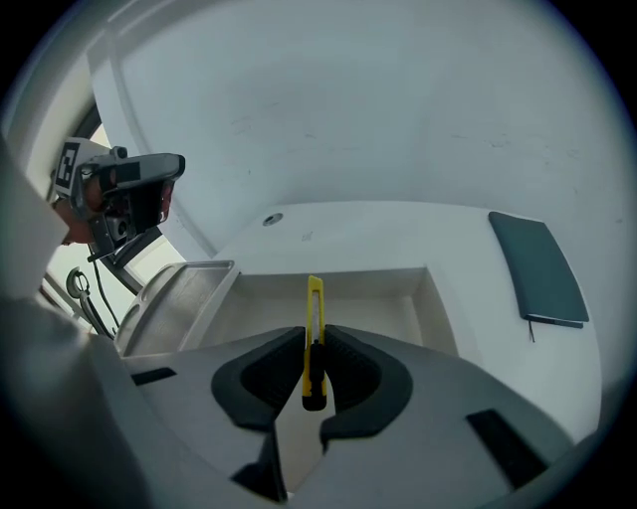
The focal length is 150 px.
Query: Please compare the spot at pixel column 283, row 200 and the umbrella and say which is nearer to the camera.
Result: I can't see the umbrella here.
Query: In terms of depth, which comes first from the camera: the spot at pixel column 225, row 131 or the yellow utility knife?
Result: the yellow utility knife
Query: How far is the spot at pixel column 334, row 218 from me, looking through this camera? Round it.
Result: 34 centimeters
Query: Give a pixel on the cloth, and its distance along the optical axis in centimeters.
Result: I don't see any cloth in this image.
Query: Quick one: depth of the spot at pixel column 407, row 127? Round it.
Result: 43 centimeters
